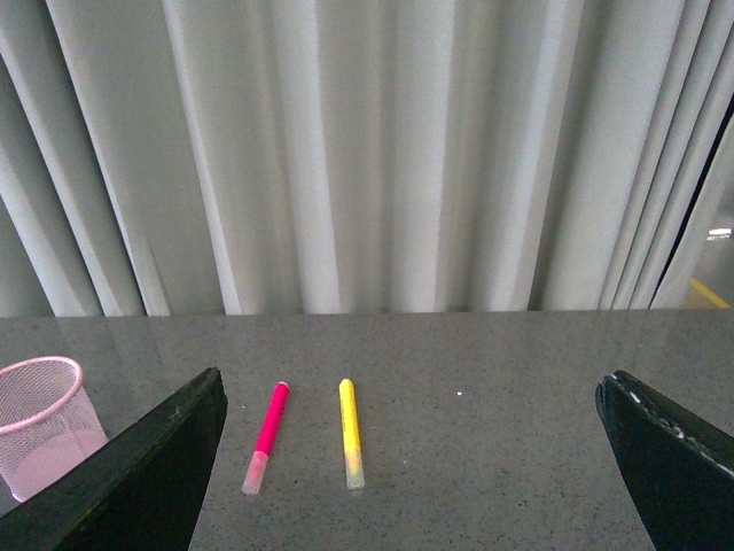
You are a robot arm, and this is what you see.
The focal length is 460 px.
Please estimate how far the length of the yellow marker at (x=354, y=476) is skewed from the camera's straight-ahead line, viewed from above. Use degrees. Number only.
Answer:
6
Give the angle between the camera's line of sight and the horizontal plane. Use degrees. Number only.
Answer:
27
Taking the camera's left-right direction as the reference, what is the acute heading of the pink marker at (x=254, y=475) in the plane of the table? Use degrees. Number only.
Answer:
85
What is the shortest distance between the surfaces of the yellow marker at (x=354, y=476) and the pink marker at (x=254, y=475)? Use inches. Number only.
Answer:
2
